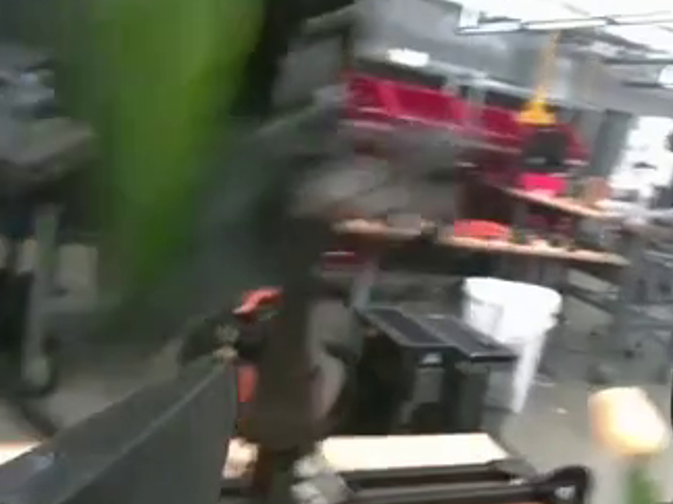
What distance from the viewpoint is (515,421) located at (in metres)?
3.166

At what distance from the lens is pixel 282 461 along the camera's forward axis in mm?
749

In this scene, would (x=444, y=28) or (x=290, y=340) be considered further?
(x=444, y=28)

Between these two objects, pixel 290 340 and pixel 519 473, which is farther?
pixel 519 473

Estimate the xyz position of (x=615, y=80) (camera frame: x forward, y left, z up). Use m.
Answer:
(5.128, -2.194, 1.348)

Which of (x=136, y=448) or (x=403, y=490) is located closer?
(x=136, y=448)

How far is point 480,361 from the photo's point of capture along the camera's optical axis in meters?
2.460

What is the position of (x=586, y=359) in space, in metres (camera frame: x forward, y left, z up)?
(4.209, -1.615, -0.694)

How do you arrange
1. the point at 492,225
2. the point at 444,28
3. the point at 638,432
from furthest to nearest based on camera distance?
1. the point at 444,28
2. the point at 492,225
3. the point at 638,432

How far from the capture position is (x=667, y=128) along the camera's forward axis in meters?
3.580

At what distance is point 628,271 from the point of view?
149.14 inches

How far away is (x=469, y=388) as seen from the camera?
2.485 metres

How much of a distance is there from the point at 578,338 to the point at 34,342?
11.369 feet

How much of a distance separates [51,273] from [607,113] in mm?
4266

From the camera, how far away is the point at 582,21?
5.089m

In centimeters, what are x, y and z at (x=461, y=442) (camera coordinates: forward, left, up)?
(99.1, -18.8, -28.6)

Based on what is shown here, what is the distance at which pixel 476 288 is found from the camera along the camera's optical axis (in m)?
3.097

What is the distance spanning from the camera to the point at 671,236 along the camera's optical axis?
3791mm

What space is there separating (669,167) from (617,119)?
173.5cm

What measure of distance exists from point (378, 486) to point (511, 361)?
1.853 meters

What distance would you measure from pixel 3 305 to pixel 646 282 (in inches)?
141.95

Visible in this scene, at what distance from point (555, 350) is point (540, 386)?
710 millimetres

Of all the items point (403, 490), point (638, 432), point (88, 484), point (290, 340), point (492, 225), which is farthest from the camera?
point (492, 225)
